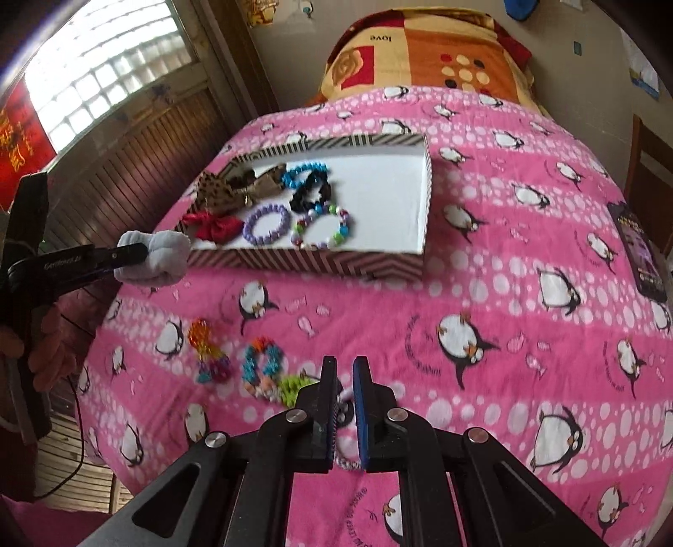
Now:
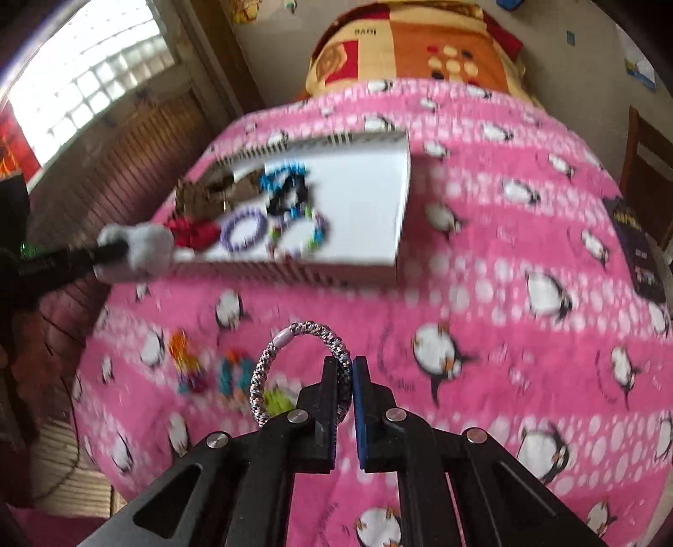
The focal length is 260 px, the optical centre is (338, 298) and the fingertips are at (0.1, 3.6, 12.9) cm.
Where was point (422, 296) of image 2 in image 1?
[444, 288]
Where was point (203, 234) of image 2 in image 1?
[225, 228]
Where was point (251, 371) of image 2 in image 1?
[277, 359]
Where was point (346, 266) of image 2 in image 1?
[372, 259]
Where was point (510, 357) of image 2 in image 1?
[526, 345]
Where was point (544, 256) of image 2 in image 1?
[554, 255]
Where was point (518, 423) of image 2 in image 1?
[536, 406]
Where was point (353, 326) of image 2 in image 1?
[381, 315]
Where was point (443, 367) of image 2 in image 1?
[467, 352]
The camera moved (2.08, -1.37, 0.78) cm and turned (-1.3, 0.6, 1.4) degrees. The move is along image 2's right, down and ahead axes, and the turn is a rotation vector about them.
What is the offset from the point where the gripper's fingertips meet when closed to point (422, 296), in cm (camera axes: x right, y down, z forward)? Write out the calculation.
Match in image 1: (444, 288)
Lens distortion: too large to triangulate
Depth ≈ 20.1 cm
Right of the camera ≈ 6.7 cm
Down from the camera ≈ -0.2 cm
From the fingertips = (right, down, depth) - fingertips = (6.7, -0.2, 20.1) - (0.1, 3.6, 12.9) = (6.6, -3.8, 7.2) cm
Between the fingers? no
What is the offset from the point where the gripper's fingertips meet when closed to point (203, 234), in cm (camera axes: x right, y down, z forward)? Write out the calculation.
Match in image 1: (225, 228)
Lens distortion: too large to triangulate
Depth ≈ 29.1 cm
Right of the camera ≈ -17.1 cm
Down from the camera ≈ -8.1 cm
From the fingertips = (right, down, depth) - fingertips = (-17.1, -8.1, 29.1) - (0.1, 3.6, 12.9) = (-17.2, -11.7, 16.2) cm
Between the fingers? no
